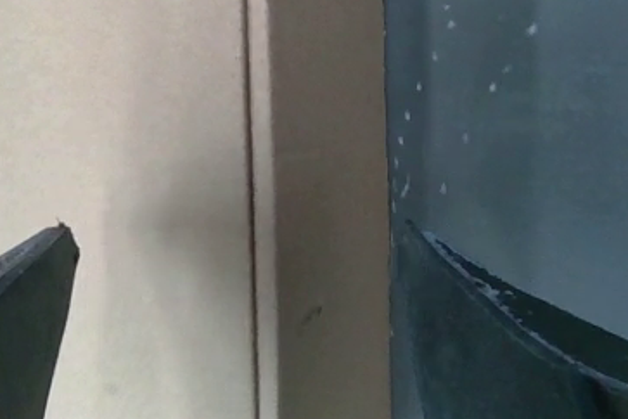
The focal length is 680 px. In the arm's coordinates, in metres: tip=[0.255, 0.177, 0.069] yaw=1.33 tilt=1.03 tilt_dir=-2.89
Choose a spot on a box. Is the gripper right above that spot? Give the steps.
Box: pixel (101, 18)
Where the gripper would land: (235, 241)
Error right in the picture ≈ -0.034 m
Error up in the picture ≈ 0.051 m
Picture right, in the arm's axes = (cos(yaw), sin(yaw)) = (cos(1.33), sin(1.33)) = (0.238, 0.971)
Picture up, in the arm's axes = (-sin(yaw), cos(yaw)) = (-0.971, 0.238)
Move = error right × picture right + error up × picture up = -0.034 × (0.238, 0.971) + 0.051 × (-0.971, 0.238) = (-0.058, -0.021) m
Goal = tip + move = (0.255, 0.177) + (-0.058, -0.021) = (0.197, 0.156) m
Distance to move = √((-0.058)² + (-0.021)²) = 0.062 m
Lined up (within 0.02 m)? 0.062 ≥ 0.02, so no
